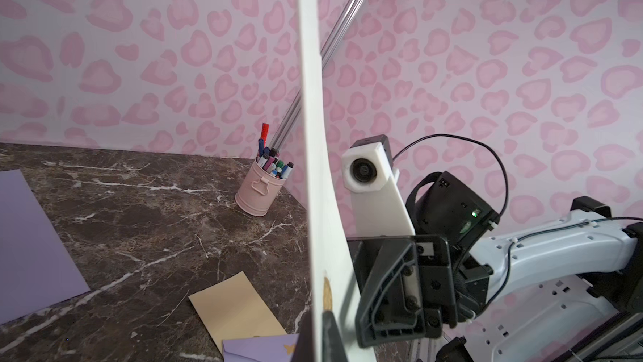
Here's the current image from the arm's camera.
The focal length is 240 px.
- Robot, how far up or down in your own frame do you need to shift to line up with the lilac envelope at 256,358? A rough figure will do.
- 0.27 m down
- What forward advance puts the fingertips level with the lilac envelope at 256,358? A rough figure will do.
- About 0.14 m
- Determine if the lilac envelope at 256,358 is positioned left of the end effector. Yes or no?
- Yes
